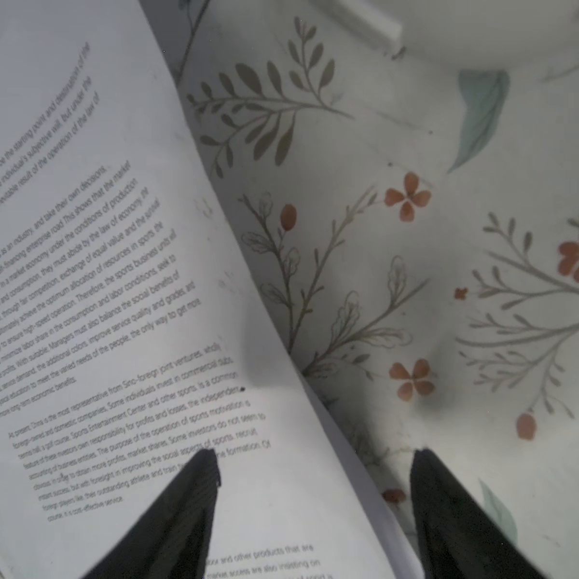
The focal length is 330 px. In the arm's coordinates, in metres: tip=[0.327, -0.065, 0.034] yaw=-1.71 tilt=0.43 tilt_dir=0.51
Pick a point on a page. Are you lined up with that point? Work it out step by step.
Page: at (66, 312)
Where the gripper would land: (330, 422)
Gap right in the picture ≈ -0.116 m
Gap up in the picture ≈ 0.032 m
Picture right, in the arm's axes = (cos(yaw), sin(yaw)) = (cos(-1.71), sin(-1.71)) = (-0.139, -0.990)
Picture up, in the arm's axes = (-sin(yaw), cos(yaw)) = (0.990, -0.139)
Move = gap right · picture right + gap up · picture up = -0.116 · (-0.139, -0.990) + 0.032 · (0.990, -0.139) = (0.048, 0.110) m
Goal = tip + move = (0.327, -0.065) + (0.048, 0.110) = (0.375, 0.045) m
Distance to move = √(0.048² + 0.110²) = 0.120 m
Lined up (within 0.02 m)? 0.120 ≥ 0.02, so no
